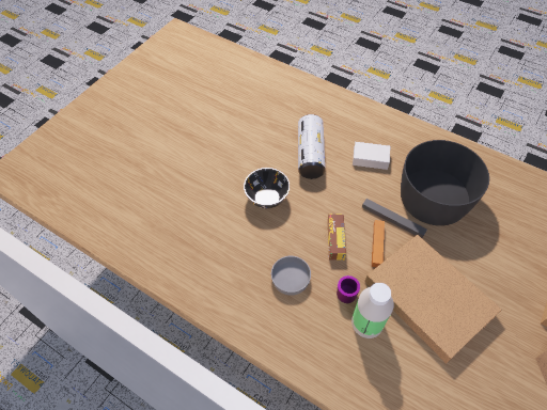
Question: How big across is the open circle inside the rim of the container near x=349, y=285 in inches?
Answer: about 1 inch

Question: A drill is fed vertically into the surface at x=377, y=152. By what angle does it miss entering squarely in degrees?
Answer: about 0 degrees

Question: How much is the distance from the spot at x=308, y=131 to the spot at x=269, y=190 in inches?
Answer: about 6 inches

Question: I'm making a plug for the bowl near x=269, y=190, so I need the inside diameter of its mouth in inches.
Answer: about 3 inches

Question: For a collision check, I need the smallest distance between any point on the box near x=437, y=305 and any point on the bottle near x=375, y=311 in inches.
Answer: about 1 inch

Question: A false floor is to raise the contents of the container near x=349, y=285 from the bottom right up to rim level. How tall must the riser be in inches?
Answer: about 1 inch

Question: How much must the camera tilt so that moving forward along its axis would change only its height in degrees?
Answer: about 34 degrees

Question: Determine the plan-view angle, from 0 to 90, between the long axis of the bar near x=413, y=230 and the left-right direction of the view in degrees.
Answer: about 34 degrees

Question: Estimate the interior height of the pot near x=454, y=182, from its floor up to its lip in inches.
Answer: about 3 inches

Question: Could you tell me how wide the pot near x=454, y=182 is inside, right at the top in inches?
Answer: about 6 inches

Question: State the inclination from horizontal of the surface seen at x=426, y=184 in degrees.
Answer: about 0 degrees

